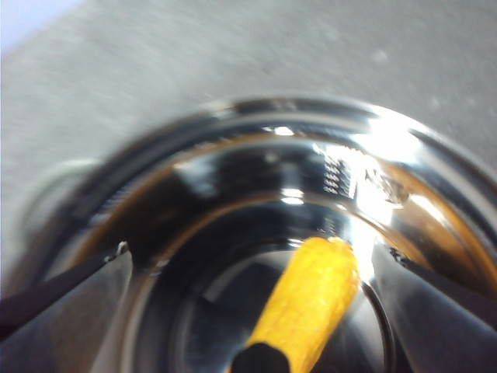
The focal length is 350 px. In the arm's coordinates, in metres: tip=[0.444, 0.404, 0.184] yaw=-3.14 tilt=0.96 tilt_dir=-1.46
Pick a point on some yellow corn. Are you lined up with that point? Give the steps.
Yellow corn: pixel (311, 304)
Where the gripper would land, going straight down: (270, 301)
Gap right in the image: about 0.021 m
Gap up in the image: about -0.003 m
Image right, in the arm's axes = (cos(yaw), sin(yaw)) = (cos(-3.14), sin(-3.14)) = (-1.000, -0.002)
Image up, in the arm's axes = (-sin(yaw), cos(yaw)) = (0.002, -1.000)
Move = gap right * image right + gap up * image up = 0.021 * (-1.000, -0.002) + (-0.003) * (0.002, -1.000) = (-0.021, 0.003) m
New position = tip + move = (0.444, 0.404) + (-0.021, 0.003) = (0.423, 0.407) m
Length of the move = sqrt((-0.021)^2 + 0.003^2) = 0.021 m
Lined up (within 0.02 m)? 0.021 >= 0.02, so no
